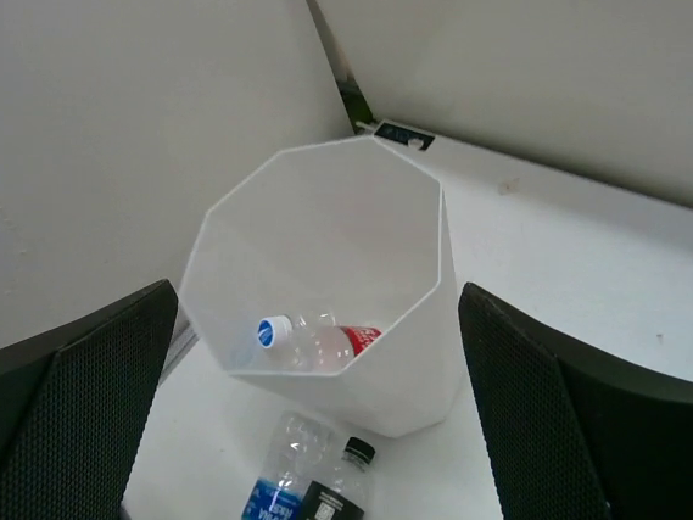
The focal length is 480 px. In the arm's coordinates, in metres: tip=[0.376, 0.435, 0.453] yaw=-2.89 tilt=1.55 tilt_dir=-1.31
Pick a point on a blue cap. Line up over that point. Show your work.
Blue cap: at (273, 331)
Going straight down, the gripper lands at: (488, 509)
Error right in the picture ≈ -0.150 m
Error up in the picture ≈ 0.128 m
Picture right, in the arm's axes = (cos(yaw), sin(yaw)) = (cos(-2.89), sin(-2.89)) = (-0.969, -0.249)
Picture up, in the arm's axes = (-sin(yaw), cos(yaw)) = (0.249, -0.969)
Move = error right × picture right + error up × picture up = -0.150 × (-0.969, -0.249) + 0.128 × (0.249, -0.969) = (0.177, -0.087) m
Goal = tip + move = (0.376, 0.435) + (0.177, -0.087) = (0.553, 0.348) m
Distance to move = √(0.177² + (-0.087)²) = 0.197 m
Lined up already (within 0.02 m)? 0.197 ≥ 0.02, so no
